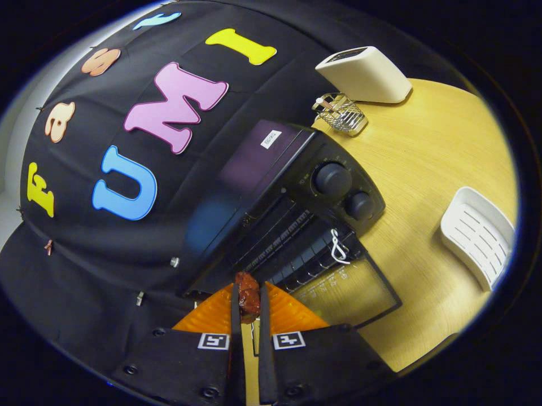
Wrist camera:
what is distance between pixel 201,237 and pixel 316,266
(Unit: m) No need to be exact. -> ~0.18 m
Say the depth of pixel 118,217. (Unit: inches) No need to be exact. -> ~24 in
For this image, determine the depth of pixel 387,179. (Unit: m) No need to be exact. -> ~0.27 m
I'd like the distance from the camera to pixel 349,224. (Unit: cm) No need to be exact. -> ~22 cm
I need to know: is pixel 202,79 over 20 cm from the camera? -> yes
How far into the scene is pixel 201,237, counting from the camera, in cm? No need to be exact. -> ~25 cm
